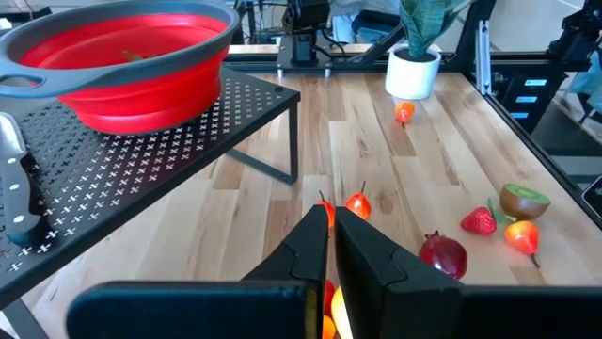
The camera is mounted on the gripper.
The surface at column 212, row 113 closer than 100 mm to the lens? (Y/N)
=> N.
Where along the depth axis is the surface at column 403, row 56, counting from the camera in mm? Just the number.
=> 614
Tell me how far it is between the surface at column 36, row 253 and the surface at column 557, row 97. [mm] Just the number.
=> 3449
